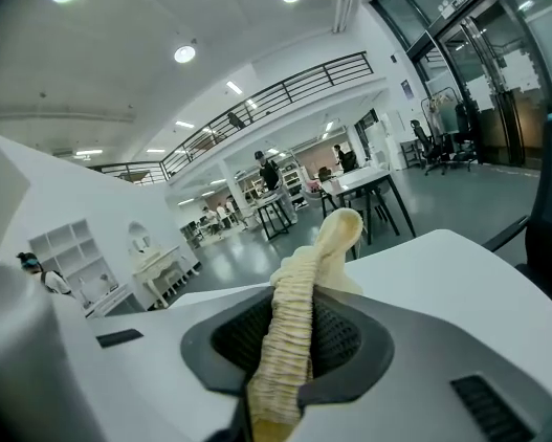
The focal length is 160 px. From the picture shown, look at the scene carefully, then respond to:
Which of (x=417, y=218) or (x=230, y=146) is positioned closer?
(x=417, y=218)

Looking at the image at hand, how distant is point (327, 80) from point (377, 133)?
228.8cm

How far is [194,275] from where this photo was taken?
3312 millimetres

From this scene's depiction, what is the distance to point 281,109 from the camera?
12.235ft

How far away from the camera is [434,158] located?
2.256 metres

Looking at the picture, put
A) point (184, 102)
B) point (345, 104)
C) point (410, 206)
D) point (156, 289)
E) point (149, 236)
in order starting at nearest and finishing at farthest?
point (410, 206)
point (156, 289)
point (149, 236)
point (345, 104)
point (184, 102)

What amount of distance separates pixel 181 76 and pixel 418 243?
634.7cm

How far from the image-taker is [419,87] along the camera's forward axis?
1939 millimetres

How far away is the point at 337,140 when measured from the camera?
5.729m

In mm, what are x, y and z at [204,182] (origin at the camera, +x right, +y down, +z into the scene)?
(-2756, -1428, 5782)

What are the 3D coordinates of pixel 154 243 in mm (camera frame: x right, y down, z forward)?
(-2547, 505, 2943)

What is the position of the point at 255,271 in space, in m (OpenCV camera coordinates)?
(-0.321, 0.768, 2.364)

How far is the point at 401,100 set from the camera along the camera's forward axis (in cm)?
262.4

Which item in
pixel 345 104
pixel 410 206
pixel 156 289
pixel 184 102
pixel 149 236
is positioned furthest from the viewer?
pixel 184 102

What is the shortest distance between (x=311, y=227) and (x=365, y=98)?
4283mm

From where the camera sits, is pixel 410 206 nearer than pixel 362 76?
Yes

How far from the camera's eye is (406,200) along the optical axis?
6.748 ft

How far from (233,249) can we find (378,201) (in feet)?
11.094

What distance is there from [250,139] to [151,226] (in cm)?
340.9

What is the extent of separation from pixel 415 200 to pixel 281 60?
5.229 meters

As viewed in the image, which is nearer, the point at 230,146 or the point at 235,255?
the point at 235,255

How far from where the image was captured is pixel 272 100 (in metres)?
3.848

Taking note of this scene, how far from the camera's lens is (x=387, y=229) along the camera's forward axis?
1.689 meters
